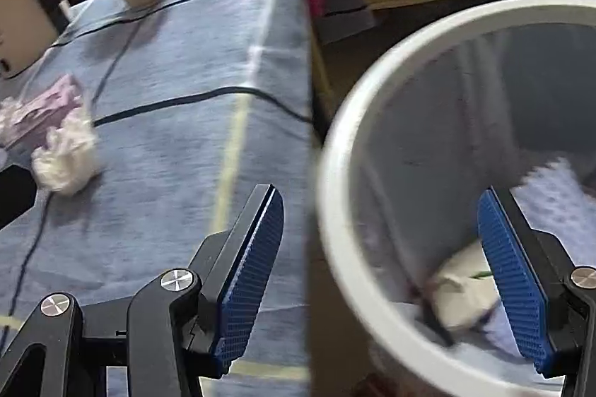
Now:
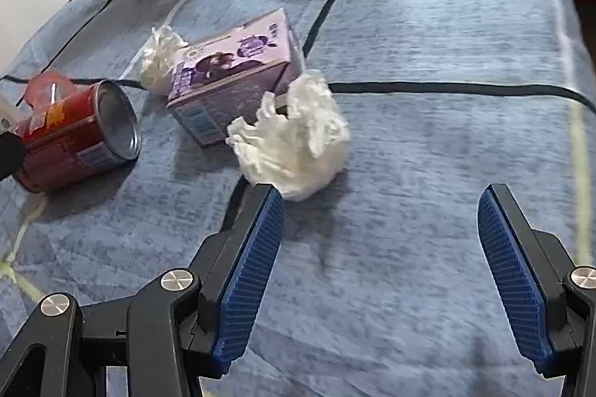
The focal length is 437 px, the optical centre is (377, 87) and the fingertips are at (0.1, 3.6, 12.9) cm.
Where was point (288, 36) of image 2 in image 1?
[69, 89]
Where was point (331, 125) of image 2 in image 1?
[78, 140]
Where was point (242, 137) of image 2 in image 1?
[41, 159]
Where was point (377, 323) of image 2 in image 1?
[105, 259]
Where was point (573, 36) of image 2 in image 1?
[275, 45]
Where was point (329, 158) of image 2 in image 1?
[81, 162]
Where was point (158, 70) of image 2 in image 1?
[8, 130]
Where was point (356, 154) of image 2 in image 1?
[110, 160]
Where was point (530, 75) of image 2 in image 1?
[218, 82]
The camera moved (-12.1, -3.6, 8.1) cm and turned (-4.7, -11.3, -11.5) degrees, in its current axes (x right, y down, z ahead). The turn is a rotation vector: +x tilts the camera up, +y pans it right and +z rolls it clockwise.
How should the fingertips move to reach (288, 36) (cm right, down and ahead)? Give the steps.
Same point in image 1: (69, 89)
Lens distortion: too large to triangulate
Depth by eye ≈ 21.9 cm
Right of the camera = (x - centre x) * depth / focal length = (288 - 377) * 21.9 / 437 = -4.5 cm
Down from the camera = (y - centre y) * depth / focal length = (36 - 87) * 21.9 / 437 = -2.6 cm
Offset = (right, down, depth) - fingertips = (-4.5, -2.6, 21.9) - (0.1, 3.6, 12.9) = (-4.6, -6.2, 9.0) cm
If I closed now, would that point be between the fingertips? no
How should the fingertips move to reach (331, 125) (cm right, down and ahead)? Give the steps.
Same point in image 1: (78, 140)
Lens distortion: too large to triangulate
Depth by eye ≈ 18.4 cm
Right of the camera = (x - centre x) * depth / focal length = (331 - 377) * 18.4 / 437 = -1.9 cm
Down from the camera = (y - centre y) * depth / focal length = (125 - 87) * 18.4 / 437 = 1.6 cm
Offset = (right, down, depth) - fingertips = (-1.9, 1.6, 18.4) - (0.1, 3.6, 12.9) = (-2.0, -2.0, 5.5) cm
If I closed now, would that point be between the fingertips? no
